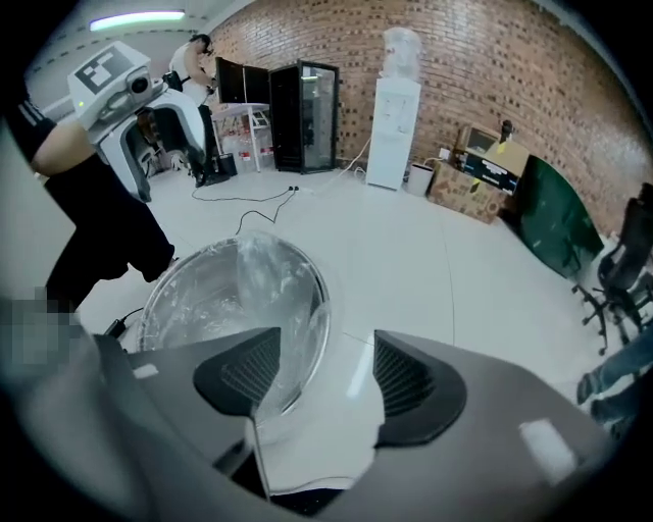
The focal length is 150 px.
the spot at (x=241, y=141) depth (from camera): 1.359 m.
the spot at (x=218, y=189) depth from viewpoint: 1.244 m.
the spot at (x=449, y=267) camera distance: 0.582 m.
